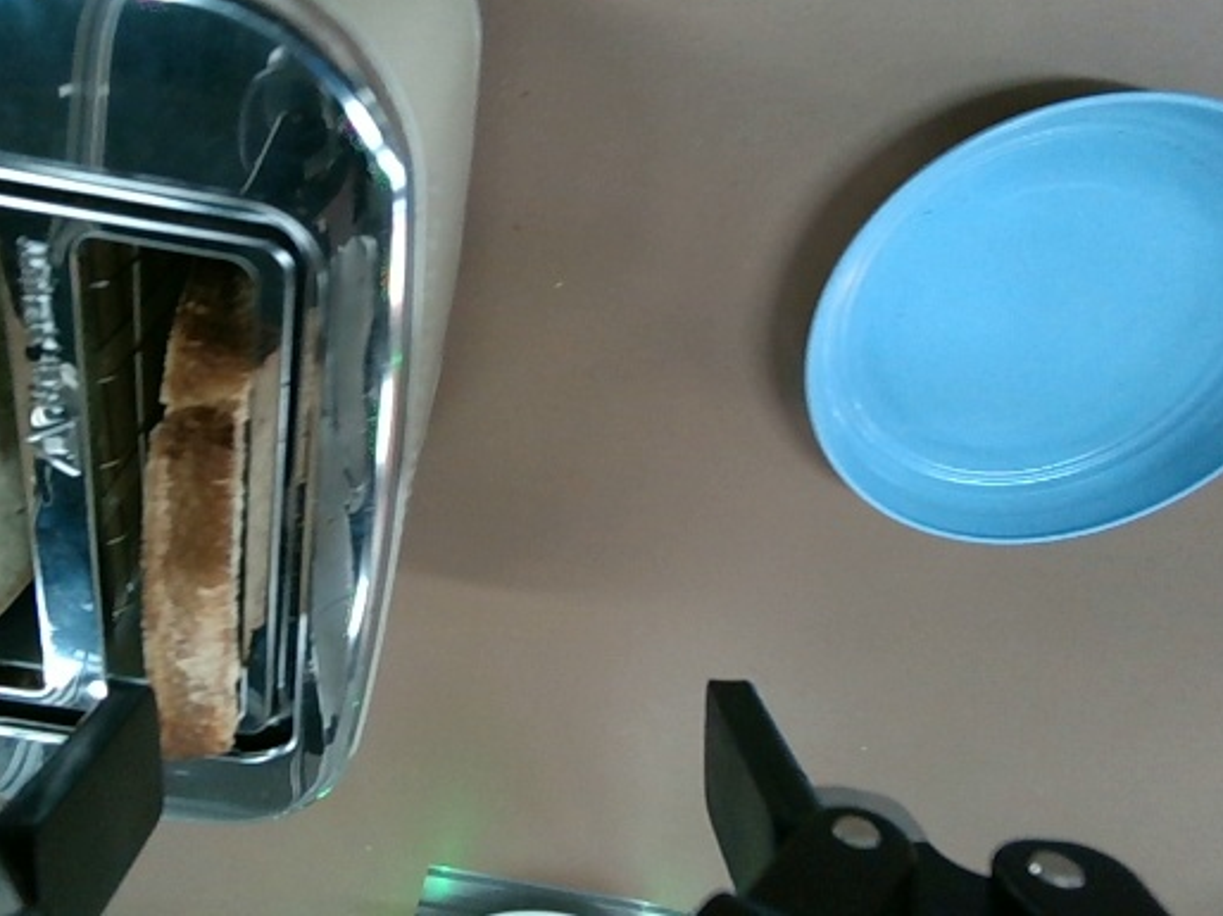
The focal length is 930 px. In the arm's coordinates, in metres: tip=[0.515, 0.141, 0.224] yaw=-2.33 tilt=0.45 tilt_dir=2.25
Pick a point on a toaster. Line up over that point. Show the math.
Toaster: pixel (122, 58)
Where the gripper would land: (504, 214)
Error right in the image ≈ -0.056 m
Error up in the image ≈ 0.101 m
Image right, in the arm's axes = (cos(yaw), sin(yaw)) = (cos(-2.33), sin(-2.33)) = (-0.688, -0.725)
Image up, in the arm's axes = (-sin(yaw), cos(yaw)) = (0.725, -0.688)
Move = error right · image right + error up · image up = -0.056 · (-0.688, -0.725) + 0.101 · (0.725, -0.688) = (0.112, -0.029) m
Goal = tip + move = (0.515, 0.141) + (0.112, -0.029) = (0.627, 0.112) m
Length of the move = √(0.112² + (-0.029)²) = 0.116 m
Lined up before the move (within 0.02 m)? 0.116 ≥ 0.02, so no
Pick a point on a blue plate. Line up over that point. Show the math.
Blue plate: pixel (1031, 334)
Where the gripper would land: (504, 214)
Error right in the image ≈ 0.215 m
Error up in the image ≈ -0.049 m
Image right, in the arm's axes = (cos(yaw), sin(yaw)) = (cos(-2.33), sin(-2.33)) = (-0.688, -0.725)
Image up, in the arm's axes = (-sin(yaw), cos(yaw)) = (0.725, -0.688)
Move = error right · image right + error up · image up = 0.215 · (-0.688, -0.725) + (-0.049) · (0.725, -0.688) = (-0.183, -0.122) m
Goal = tip + move = (0.515, 0.141) + (-0.183, -0.122) = (0.332, 0.019) m
Length of the move = √((-0.183)² + (-0.122)²) = 0.220 m
Lined up before the move (within 0.02 m)? 0.220 ≥ 0.02, so no
